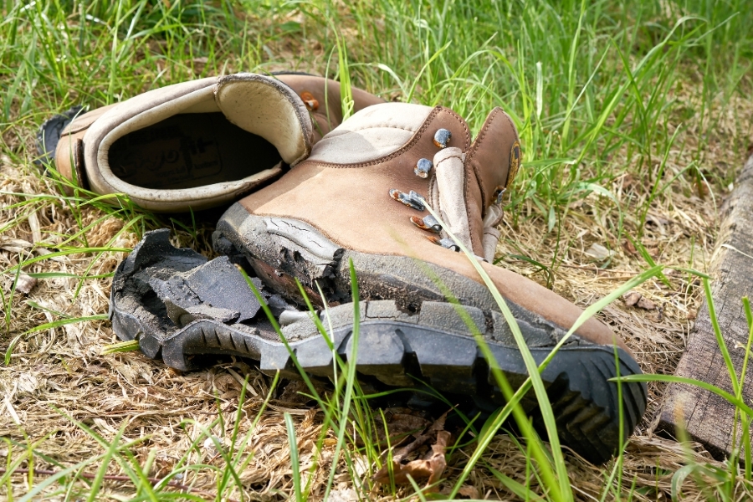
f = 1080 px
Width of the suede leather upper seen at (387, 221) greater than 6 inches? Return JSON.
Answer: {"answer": false}
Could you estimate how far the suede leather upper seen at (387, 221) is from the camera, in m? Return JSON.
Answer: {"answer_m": 0.62}
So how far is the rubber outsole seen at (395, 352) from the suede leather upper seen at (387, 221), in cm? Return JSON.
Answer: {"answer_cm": 12}
